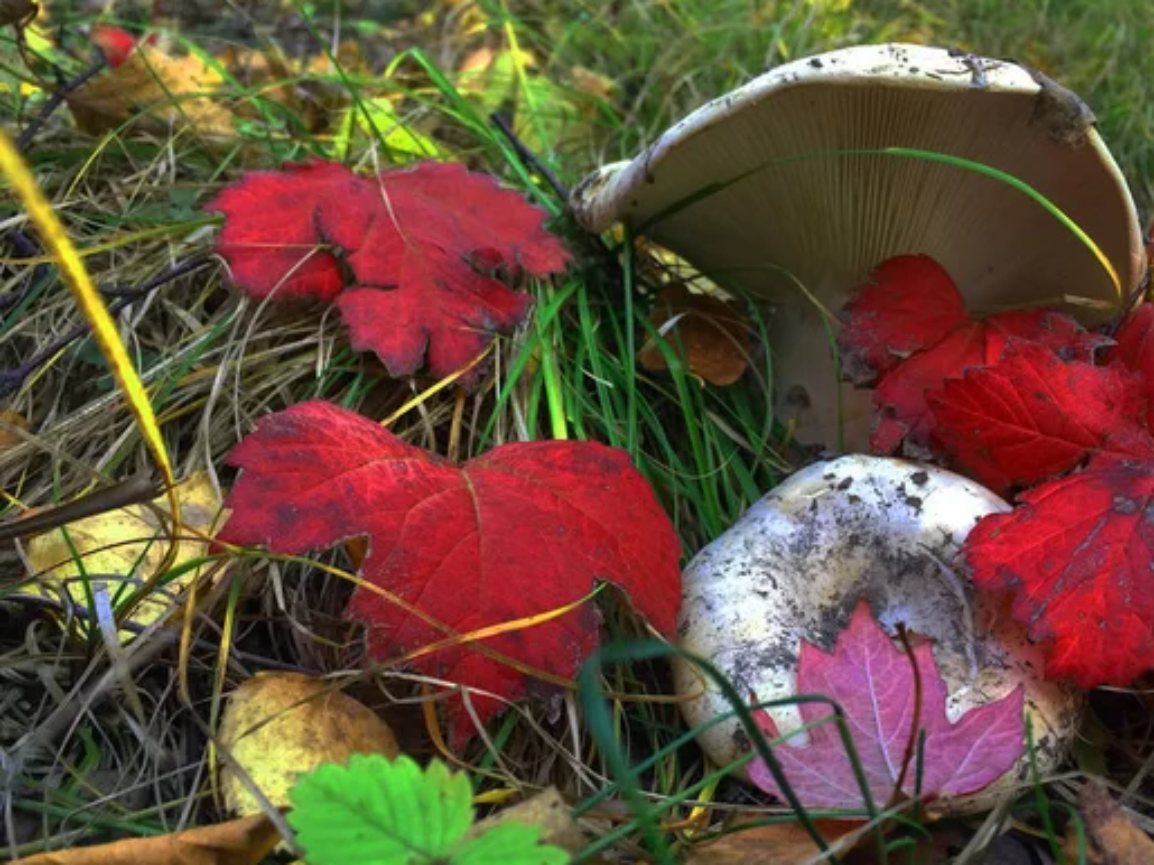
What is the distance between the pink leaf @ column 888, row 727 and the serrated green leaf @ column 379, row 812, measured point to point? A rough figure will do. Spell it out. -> three inches
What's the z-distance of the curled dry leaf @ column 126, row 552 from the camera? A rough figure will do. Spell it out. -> eleven inches
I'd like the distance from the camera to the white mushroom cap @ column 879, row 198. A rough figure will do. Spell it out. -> twelve inches
